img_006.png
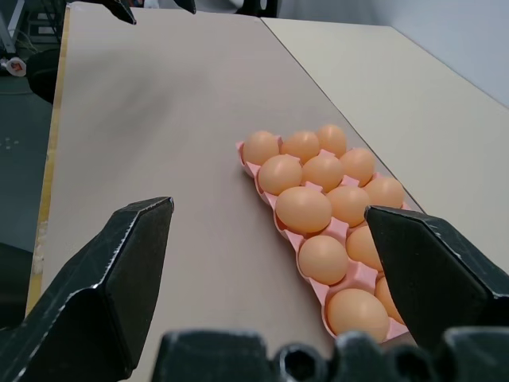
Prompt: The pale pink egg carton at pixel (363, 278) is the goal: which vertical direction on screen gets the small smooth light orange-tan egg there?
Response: Down.

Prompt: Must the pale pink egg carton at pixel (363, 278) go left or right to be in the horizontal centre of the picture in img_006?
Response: Left.

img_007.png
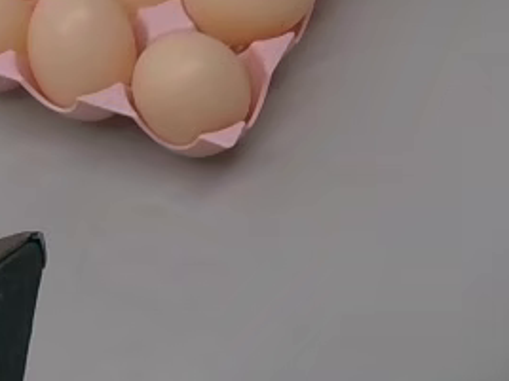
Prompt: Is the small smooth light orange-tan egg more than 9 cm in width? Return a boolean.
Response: False

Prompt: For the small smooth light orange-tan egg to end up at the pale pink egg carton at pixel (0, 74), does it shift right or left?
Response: Left.

